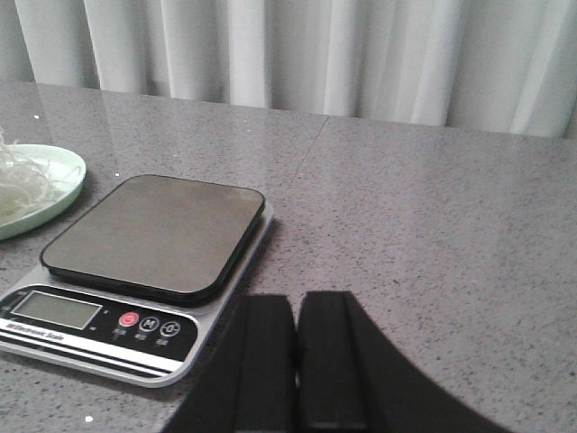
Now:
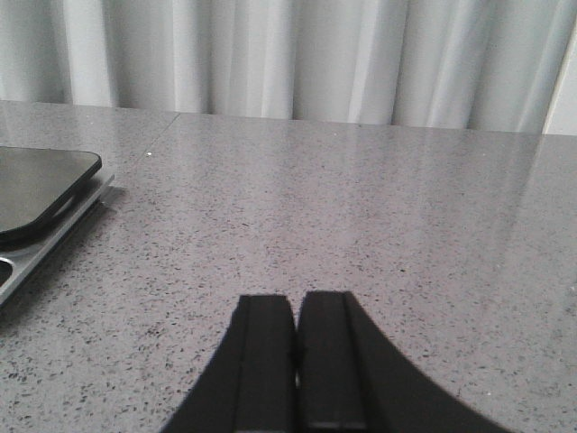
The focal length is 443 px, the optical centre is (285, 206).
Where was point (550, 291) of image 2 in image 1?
out of view
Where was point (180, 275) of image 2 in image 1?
hidden
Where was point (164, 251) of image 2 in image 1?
hidden
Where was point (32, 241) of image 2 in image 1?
[212, 297]
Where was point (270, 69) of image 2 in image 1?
[426, 73]
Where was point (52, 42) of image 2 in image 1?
[215, 44]
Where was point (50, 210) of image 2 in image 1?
[227, 267]
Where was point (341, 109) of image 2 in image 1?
[503, 116]
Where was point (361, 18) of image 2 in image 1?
[542, 18]
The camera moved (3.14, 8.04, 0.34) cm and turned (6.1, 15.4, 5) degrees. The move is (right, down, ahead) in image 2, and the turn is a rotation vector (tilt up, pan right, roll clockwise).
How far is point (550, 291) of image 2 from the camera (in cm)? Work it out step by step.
Match in image 1: out of view, so can't triangulate
Estimated depth: about 30.0 cm
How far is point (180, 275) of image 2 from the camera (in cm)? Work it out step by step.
Match in image 1: hidden, so can't triangulate
Estimated depth: about 28.8 cm
